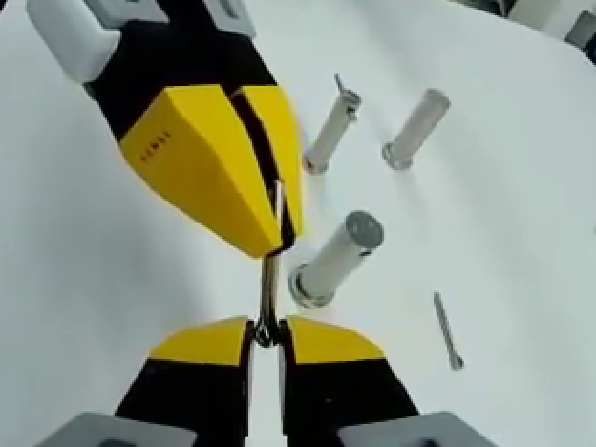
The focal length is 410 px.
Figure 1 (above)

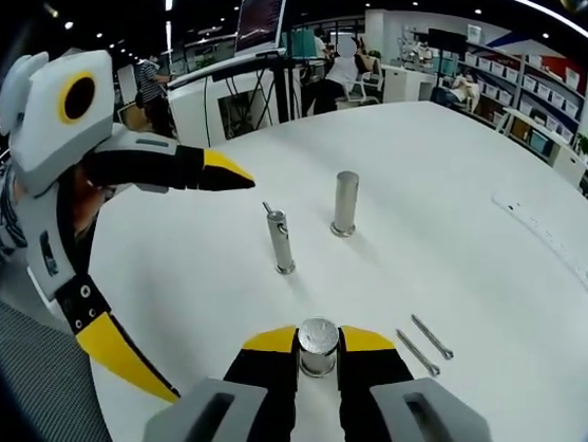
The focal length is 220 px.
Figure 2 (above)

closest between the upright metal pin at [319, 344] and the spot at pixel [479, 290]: the upright metal pin at [319, 344]
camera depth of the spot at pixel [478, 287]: 159mm
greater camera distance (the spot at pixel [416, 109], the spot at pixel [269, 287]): the spot at pixel [416, 109]
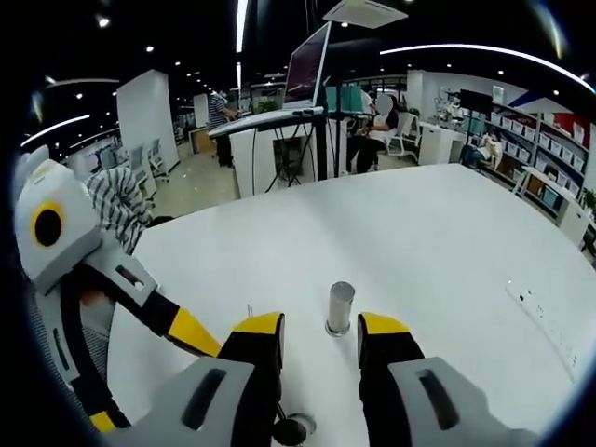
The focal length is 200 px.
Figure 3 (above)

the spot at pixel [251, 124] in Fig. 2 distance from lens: 2244mm
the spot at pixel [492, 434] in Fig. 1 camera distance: 210mm
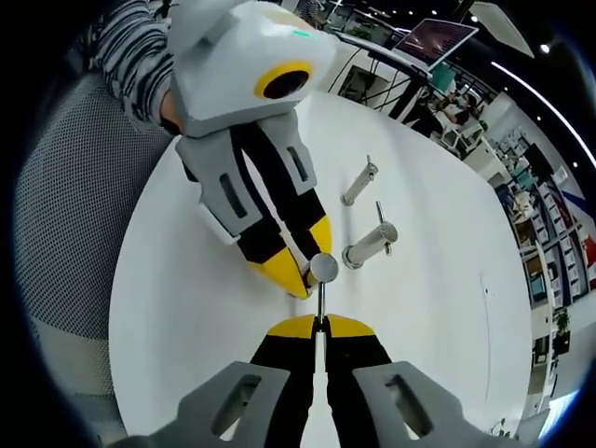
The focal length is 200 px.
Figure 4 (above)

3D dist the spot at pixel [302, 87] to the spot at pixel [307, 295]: 133mm
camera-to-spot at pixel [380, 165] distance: 317mm
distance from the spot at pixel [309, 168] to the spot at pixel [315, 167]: 129mm
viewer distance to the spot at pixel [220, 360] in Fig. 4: 124mm
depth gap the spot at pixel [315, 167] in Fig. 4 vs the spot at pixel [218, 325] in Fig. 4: 122mm
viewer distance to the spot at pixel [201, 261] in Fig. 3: 269mm
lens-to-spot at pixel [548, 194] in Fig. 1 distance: 367mm
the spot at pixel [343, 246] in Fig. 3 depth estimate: 288mm
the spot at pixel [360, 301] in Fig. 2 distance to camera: 171mm
